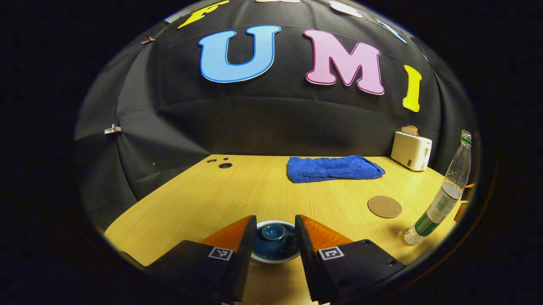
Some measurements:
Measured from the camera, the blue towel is 40 cm away.
